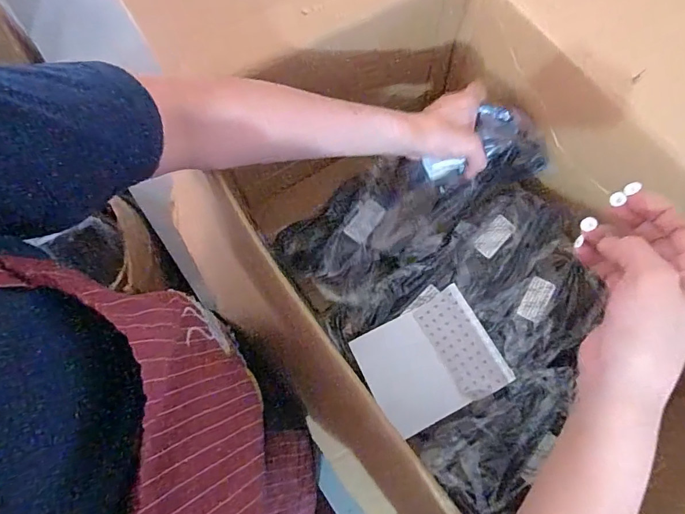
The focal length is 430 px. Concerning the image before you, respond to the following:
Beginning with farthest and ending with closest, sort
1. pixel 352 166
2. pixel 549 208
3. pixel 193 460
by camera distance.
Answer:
pixel 352 166, pixel 549 208, pixel 193 460

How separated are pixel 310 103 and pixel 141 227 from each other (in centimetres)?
34.5

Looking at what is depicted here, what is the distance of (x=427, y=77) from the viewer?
0.628 metres

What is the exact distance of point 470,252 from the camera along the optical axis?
54.9 cm

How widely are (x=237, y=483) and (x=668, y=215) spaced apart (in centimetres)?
33.9

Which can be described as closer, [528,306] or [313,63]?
[313,63]

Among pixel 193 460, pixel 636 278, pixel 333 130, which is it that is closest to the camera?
pixel 636 278

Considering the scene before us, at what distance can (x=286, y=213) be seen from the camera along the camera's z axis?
2.176 feet

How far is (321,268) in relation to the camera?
552mm

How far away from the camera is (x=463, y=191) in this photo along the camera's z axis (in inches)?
21.72

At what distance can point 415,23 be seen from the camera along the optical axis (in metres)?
0.532

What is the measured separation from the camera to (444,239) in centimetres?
56.4

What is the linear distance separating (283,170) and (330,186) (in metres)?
0.073

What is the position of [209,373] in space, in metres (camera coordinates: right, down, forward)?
(-0.098, 0.087, 0.337)

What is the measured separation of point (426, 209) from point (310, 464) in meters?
0.328

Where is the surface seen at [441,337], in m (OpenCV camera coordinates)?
(0.118, 0.095, 0.503)

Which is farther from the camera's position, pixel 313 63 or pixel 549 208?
pixel 549 208

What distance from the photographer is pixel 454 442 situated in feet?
1.592

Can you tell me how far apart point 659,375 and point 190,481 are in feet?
0.908

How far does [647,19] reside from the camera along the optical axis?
0.450 metres

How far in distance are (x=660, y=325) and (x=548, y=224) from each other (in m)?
0.362

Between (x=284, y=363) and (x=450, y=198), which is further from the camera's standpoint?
(x=450, y=198)

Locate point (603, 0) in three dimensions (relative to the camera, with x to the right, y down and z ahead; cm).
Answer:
(29.6, -29.2, 46.5)
